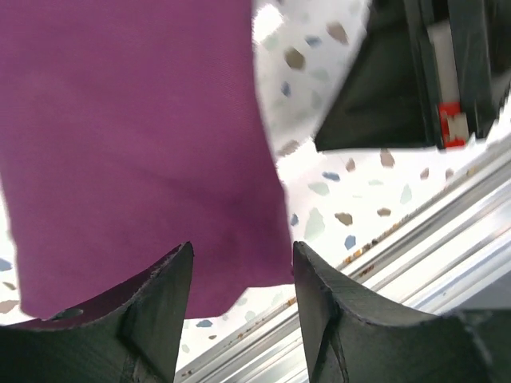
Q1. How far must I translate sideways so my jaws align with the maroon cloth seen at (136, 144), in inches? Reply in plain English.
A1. Lining my fingers up with the maroon cloth seen at (136, 144) takes a sideways move of 3.7 in left.

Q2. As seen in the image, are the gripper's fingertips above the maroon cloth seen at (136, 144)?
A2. No.

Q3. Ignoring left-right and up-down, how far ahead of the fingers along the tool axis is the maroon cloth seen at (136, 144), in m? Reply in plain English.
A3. Moving straight along its axis, the tool tip reaches the level of the maroon cloth seen at (136, 144) after 0.120 m.

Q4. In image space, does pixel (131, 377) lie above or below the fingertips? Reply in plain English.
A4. Pixel (131, 377) appears below the fingertips in the image.

